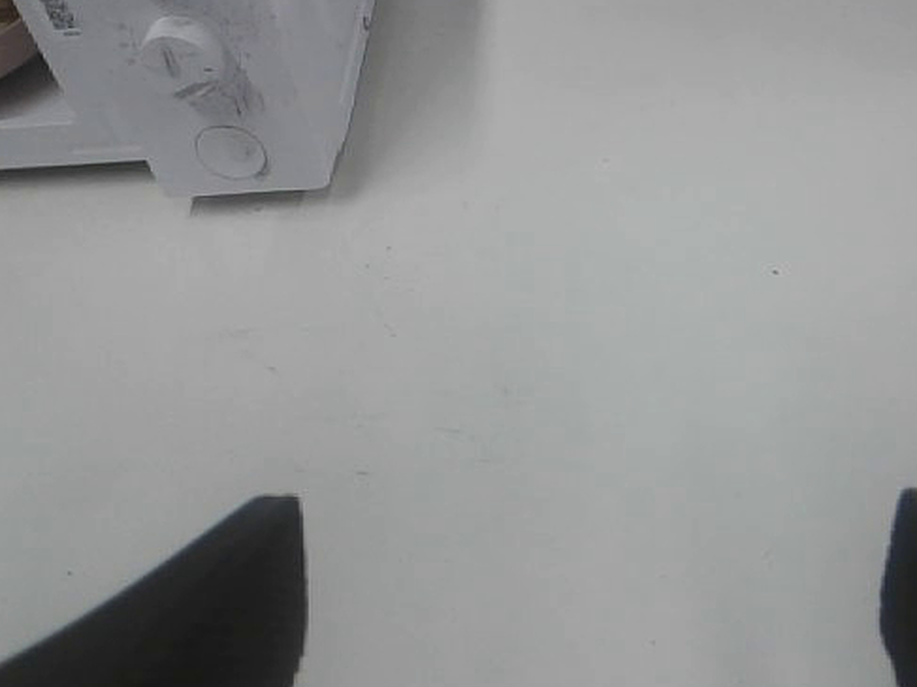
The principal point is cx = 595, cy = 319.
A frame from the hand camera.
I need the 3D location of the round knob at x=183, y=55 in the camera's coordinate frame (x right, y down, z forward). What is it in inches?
[-7.5, -4.8, 17.4]
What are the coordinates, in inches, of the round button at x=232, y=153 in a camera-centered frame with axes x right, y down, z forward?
[-7.6, -3.4, 19.9]
